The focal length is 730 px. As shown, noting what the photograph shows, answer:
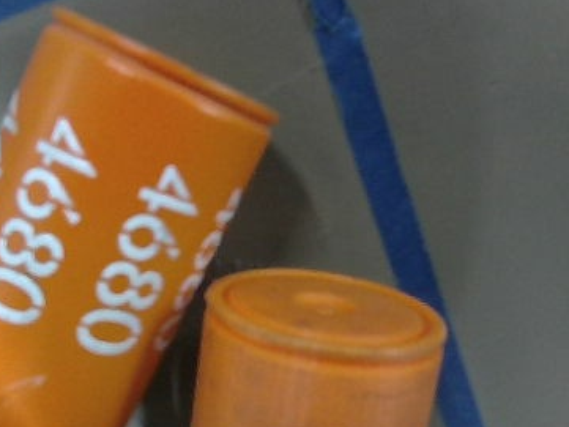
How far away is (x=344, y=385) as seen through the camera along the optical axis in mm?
123

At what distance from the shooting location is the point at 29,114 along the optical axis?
0.401ft

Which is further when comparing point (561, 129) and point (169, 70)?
point (561, 129)

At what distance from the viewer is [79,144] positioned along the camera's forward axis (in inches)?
4.67

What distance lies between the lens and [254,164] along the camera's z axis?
0.137 metres

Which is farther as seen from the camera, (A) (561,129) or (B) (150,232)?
(A) (561,129)

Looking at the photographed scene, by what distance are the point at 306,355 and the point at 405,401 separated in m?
0.021

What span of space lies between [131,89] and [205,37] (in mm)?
47

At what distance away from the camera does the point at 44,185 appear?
120 mm

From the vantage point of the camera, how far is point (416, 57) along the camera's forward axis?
171 mm

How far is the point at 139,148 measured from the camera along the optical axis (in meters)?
0.119

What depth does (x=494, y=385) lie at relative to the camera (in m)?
0.194

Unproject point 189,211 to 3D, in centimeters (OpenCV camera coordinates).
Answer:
(-1.6, 0.0, 12.6)

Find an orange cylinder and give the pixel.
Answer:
[311,388]

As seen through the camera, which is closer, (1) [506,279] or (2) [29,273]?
(2) [29,273]

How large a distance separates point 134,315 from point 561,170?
0.114 m

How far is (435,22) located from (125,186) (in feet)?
0.286

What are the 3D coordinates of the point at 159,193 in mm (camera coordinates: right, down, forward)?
(-21, -3, 122)
